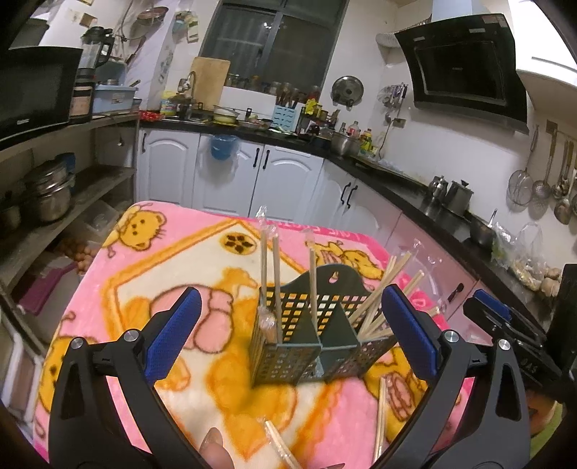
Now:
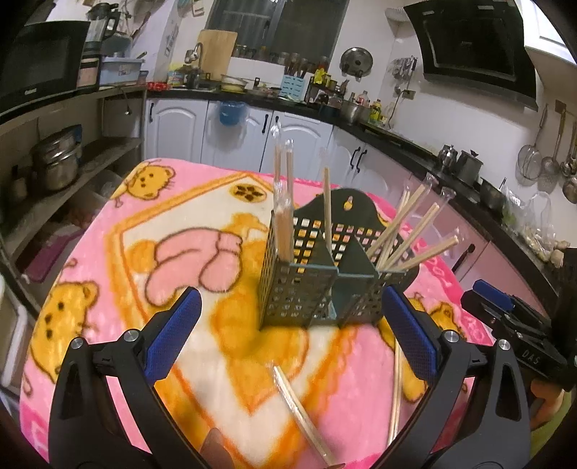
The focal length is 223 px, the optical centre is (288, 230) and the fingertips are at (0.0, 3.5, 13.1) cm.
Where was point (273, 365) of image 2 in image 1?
[265, 419]
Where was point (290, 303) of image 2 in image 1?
[281, 364]
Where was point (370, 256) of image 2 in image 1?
[353, 322]
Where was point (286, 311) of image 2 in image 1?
[275, 374]
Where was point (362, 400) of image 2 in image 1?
[347, 446]
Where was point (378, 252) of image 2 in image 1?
[360, 319]
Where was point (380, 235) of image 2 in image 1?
[365, 300]
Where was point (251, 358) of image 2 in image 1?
[245, 414]
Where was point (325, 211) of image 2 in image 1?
[310, 286]
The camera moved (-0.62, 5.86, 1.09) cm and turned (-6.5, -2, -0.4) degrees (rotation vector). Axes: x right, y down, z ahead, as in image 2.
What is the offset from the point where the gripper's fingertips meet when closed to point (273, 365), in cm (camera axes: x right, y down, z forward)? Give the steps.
Same point in image 1: (265, 419)
Lens distortion: too large to triangulate
Depth by eye ≈ 21.3 cm
Right of the camera ≈ -1.6 cm
Down from the camera ≈ 14.9 cm
Offset = (right, down, depth) − fingertips = (-1.6, 14.9, 21.3) − (0.0, 3.5, 13.1) = (-1.6, 11.4, 8.2) cm
If I closed now, would that point be between the fingertips? no
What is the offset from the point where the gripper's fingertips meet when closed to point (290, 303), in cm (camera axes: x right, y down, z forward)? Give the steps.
Same point in image 1: (281, 364)
Lens distortion: too large to triangulate
Depth by eye ≈ 23.2 cm
Right of the camera ≈ 0.3 cm
Down from the camera ≈ 8.0 cm
Offset = (right, down, depth) − fingertips = (0.3, 8.0, 23.2) − (0.0, 3.5, 13.1) = (0.3, 4.5, 10.1) cm
If I closed now, would that point be between the fingertips? no
